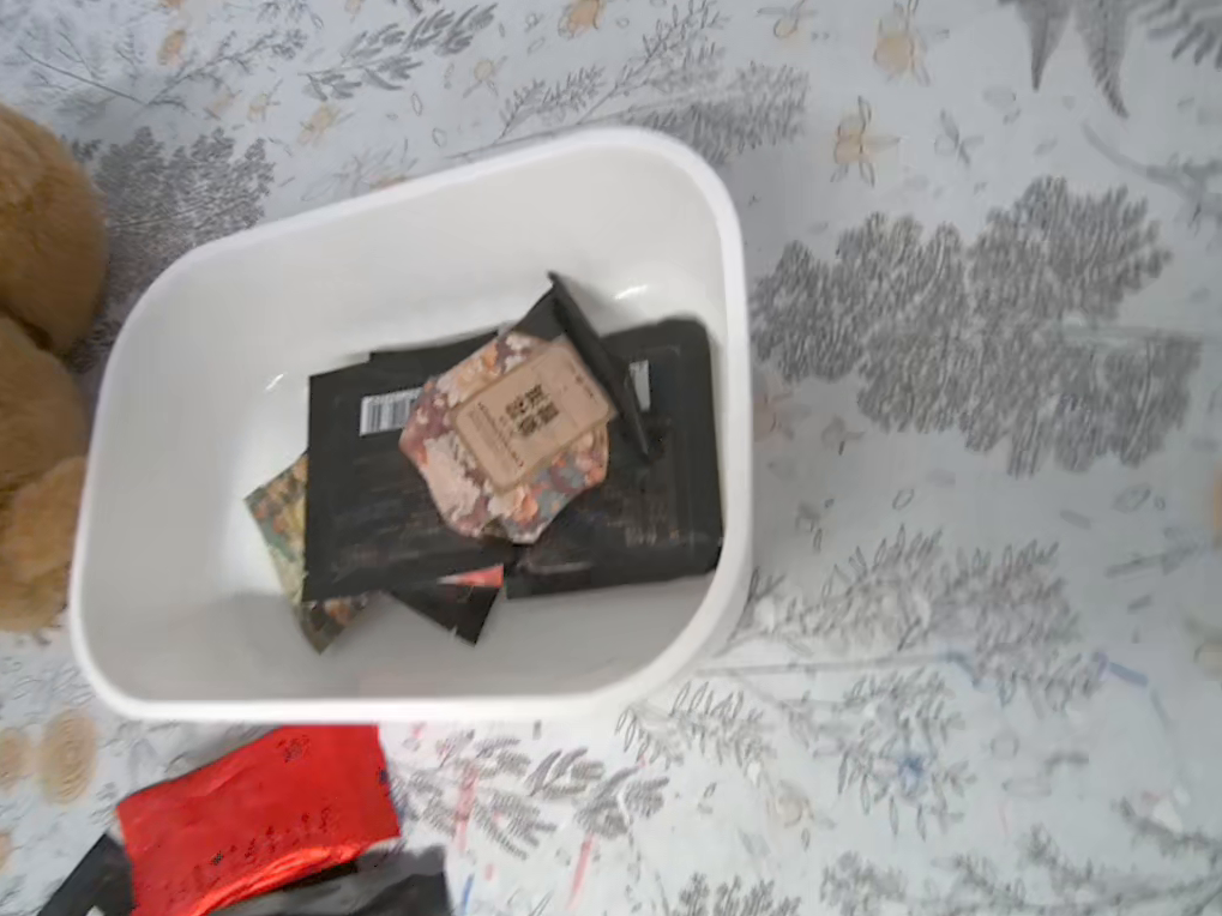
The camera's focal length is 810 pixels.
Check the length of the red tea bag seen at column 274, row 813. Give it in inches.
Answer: 3.9
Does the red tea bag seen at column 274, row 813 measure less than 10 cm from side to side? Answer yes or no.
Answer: Yes.
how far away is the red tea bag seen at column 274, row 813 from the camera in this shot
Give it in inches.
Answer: 11.2
